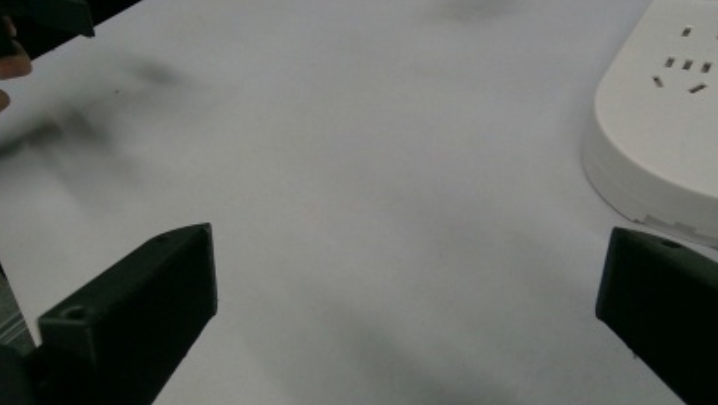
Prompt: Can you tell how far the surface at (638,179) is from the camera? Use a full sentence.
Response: The camera is separated from the surface at (638,179) by 0.145m.

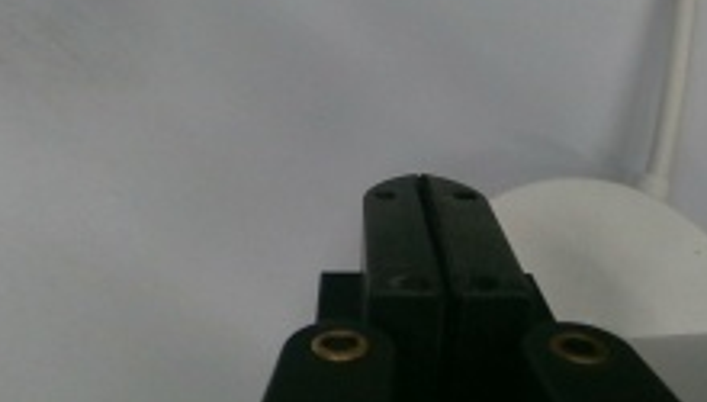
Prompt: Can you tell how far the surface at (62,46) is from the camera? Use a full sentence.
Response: The camera is separated from the surface at (62,46) by 0.185m.

